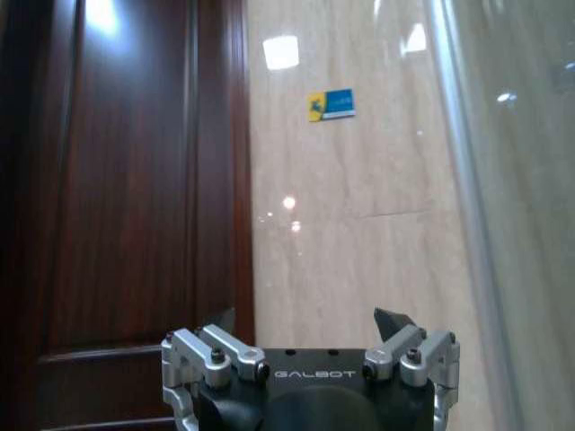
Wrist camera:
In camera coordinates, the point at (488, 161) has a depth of 66.6 centimetres.
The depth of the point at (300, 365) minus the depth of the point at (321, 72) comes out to -65.7 centimetres.
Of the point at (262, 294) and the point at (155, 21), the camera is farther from the point at (155, 21).
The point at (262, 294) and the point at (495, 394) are 50.4 centimetres apart.
